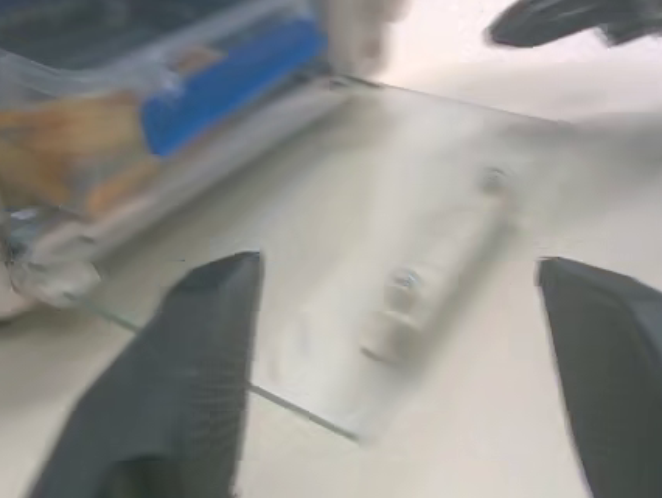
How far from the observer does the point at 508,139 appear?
0.366m

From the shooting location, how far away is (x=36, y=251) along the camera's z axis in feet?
0.720

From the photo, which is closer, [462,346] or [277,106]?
[462,346]

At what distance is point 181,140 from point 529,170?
18.9cm

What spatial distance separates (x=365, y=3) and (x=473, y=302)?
0.217 m

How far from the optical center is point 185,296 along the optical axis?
8.2 cm

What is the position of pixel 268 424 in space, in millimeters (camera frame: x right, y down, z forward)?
(-21, 58, 205)

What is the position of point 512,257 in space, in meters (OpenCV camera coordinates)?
(0.080, 0.004, 0.268)

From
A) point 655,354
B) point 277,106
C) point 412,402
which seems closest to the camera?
point 655,354

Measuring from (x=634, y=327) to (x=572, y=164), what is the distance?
0.963ft

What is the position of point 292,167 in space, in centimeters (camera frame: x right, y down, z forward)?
(-2.1, -4.6, 34.3)

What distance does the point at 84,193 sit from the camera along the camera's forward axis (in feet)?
0.739

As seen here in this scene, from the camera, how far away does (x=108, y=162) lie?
23.0 centimetres

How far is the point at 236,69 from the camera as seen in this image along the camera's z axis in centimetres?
28.7

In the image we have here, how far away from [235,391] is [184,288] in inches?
0.61

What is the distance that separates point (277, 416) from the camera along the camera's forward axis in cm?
20.7

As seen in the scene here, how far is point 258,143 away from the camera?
30.2 centimetres

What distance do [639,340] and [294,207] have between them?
0.819 feet

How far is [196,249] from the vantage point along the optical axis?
281 mm

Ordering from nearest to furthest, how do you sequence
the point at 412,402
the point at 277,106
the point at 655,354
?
the point at 655,354, the point at 412,402, the point at 277,106

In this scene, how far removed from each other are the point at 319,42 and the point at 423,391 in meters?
0.213

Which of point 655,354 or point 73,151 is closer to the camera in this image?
point 655,354

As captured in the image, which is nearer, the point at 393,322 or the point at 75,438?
the point at 75,438
